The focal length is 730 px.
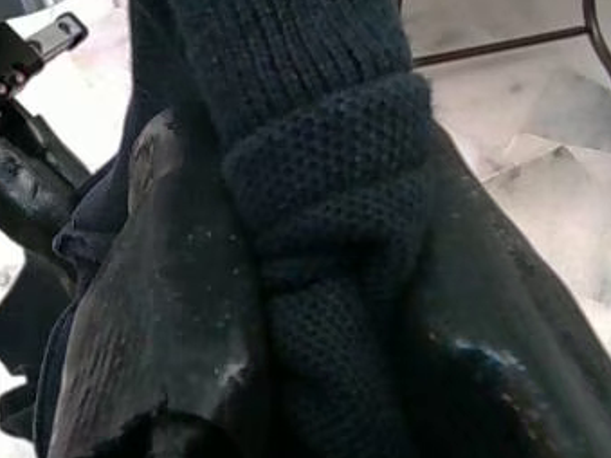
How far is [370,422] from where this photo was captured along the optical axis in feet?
0.203

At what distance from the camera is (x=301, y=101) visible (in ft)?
0.201

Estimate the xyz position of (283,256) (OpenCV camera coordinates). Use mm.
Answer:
(-2, 2, 62)

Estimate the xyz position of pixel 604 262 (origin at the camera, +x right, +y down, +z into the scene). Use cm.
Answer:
(44.9, 4.8, 116.8)

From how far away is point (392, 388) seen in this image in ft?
0.205

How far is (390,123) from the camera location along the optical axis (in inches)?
2.41

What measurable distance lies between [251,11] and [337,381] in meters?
0.032

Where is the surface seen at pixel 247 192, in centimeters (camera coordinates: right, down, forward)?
(-0.5, -0.3, 6.2)

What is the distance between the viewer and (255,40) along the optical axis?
6.1 centimetres

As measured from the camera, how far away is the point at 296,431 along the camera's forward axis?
62mm

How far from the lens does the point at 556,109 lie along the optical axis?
52.36 inches

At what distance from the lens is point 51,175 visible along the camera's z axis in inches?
9.09

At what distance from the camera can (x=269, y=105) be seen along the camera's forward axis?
0.203ft
